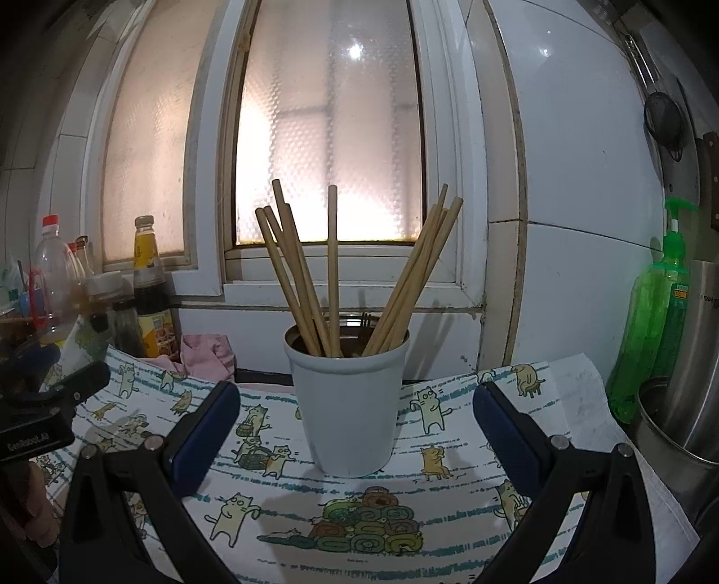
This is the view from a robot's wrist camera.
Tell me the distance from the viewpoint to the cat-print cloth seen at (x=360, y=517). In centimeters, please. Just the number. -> 15.4
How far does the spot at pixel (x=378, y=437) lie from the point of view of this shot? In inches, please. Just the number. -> 7.3
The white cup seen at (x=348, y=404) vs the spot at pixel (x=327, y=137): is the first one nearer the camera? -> Yes
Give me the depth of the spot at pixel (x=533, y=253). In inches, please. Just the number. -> 8.7
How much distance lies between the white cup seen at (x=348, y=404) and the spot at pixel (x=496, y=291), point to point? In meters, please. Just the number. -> 0.217
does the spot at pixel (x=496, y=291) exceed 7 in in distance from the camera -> Yes
